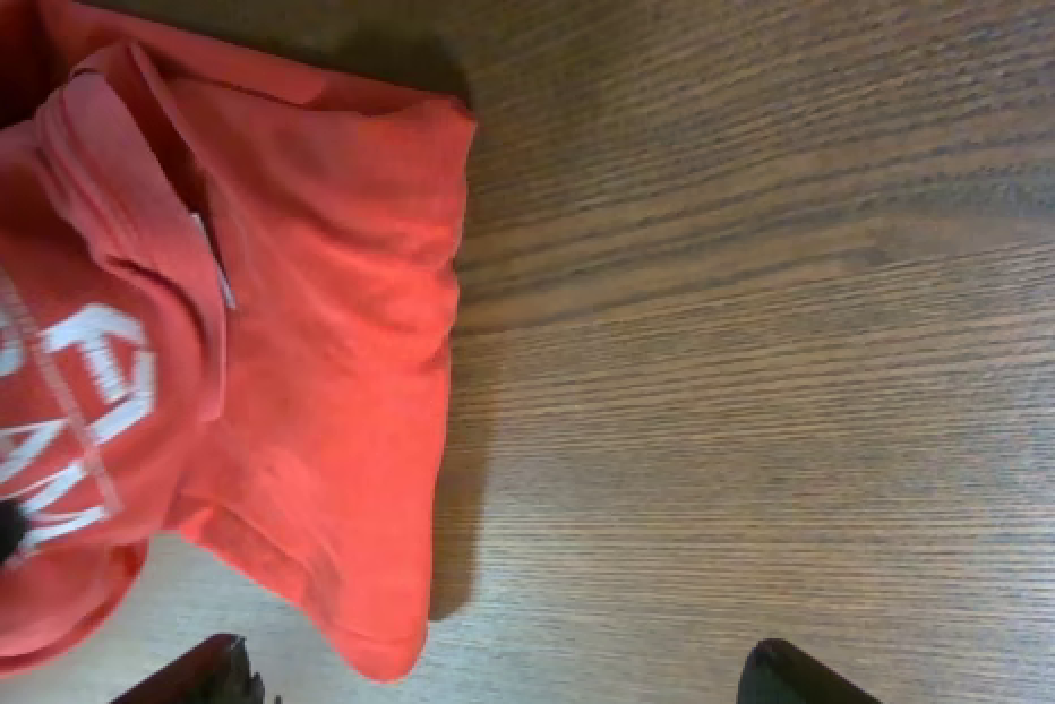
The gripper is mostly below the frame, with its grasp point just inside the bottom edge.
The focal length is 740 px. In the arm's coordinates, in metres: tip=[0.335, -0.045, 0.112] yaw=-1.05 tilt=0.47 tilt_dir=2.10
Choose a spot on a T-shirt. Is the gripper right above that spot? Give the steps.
T-shirt: at (78, 259)
Where the gripper would land: (707, 364)
Error right in the picture ≈ -0.155 m
Error up in the picture ≈ 0.025 m
Picture right, in the arm's axes = (cos(yaw), sin(yaw)) = (cos(-1.05), sin(-1.05)) = (0.498, -0.867)
Picture up, in the arm's axes = (-sin(yaw), cos(yaw)) = (0.867, 0.498)
Move = error right * picture right + error up * picture up = -0.155 * (0.498, -0.867) + 0.025 * (0.867, 0.498) = (-0.056, 0.147) m
Target = tip + move = (0.335, -0.045) + (-0.056, 0.147) = (0.279, 0.102) m
Length of the move = sqrt((-0.056)^2 + 0.147^2) = 0.157 m
Lined up (within 0.02 m)? 0.157 >= 0.02, so no
